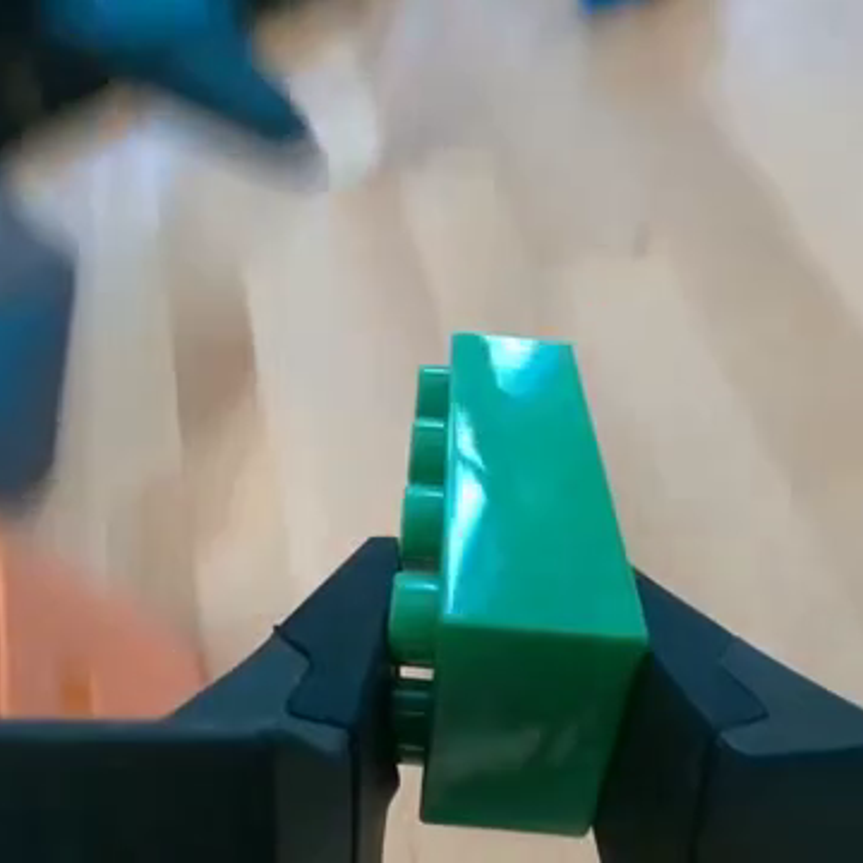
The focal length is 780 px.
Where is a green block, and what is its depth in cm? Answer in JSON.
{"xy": [514, 614], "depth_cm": 7.1}
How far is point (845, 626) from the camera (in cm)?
24.4
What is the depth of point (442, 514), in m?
0.090
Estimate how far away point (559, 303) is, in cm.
33.2
